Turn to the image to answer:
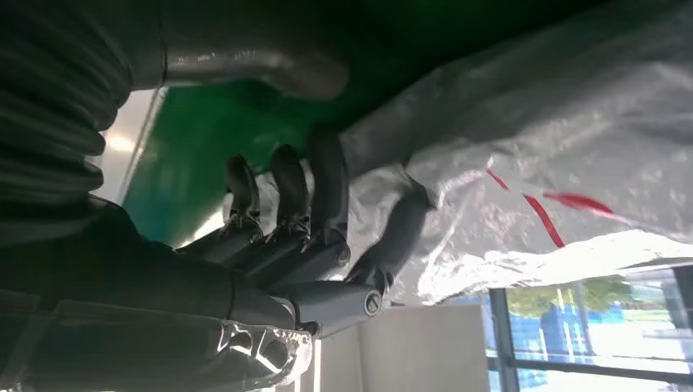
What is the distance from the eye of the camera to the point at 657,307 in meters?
2.00

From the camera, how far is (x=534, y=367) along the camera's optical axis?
2.46m

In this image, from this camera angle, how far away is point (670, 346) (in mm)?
1929

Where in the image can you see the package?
(572, 122)

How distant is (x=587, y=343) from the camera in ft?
7.33

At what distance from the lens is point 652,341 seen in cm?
199.0

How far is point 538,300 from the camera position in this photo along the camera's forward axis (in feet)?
8.27

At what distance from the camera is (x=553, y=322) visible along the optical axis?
241.8 cm

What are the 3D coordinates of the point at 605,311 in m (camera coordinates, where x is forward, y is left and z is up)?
(2.200, -1.643, -0.702)

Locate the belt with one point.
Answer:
[212,139]

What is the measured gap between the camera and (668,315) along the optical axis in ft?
6.46
